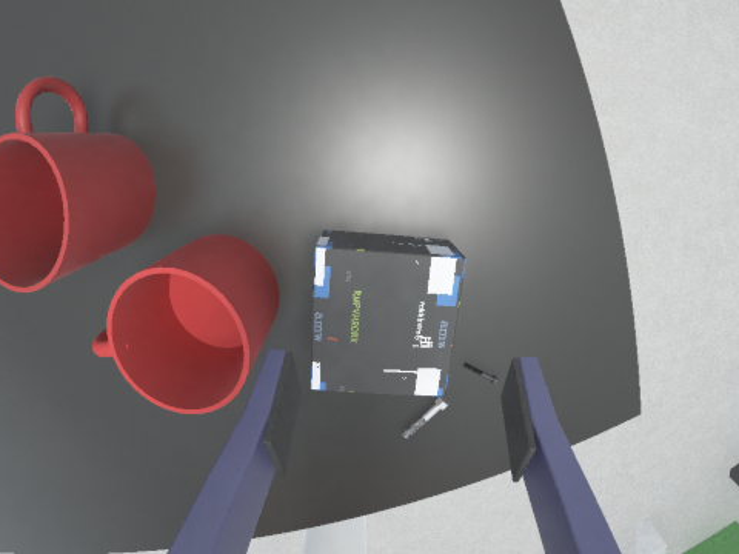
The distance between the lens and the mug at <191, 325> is 308 millimeters.
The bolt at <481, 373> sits 320 millimeters from the camera.
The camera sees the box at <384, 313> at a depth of 253 millimeters.
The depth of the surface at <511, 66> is 264 millimeters.
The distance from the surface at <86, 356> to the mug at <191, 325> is 114 millimeters.
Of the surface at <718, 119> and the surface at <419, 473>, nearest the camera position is the surface at <419, 473>.
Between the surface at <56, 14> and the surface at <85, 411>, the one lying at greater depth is the surface at <85, 411>.
